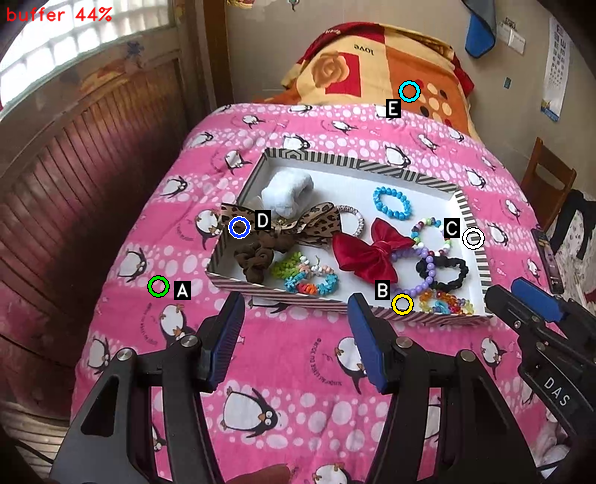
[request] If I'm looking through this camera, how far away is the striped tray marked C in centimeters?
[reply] 25.9 cm
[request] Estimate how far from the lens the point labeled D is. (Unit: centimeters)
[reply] 25.5 cm
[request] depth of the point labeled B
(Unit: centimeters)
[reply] 23.3 cm
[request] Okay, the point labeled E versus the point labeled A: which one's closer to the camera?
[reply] The point labeled A
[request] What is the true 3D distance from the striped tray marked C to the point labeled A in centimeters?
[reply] 42.7 cm
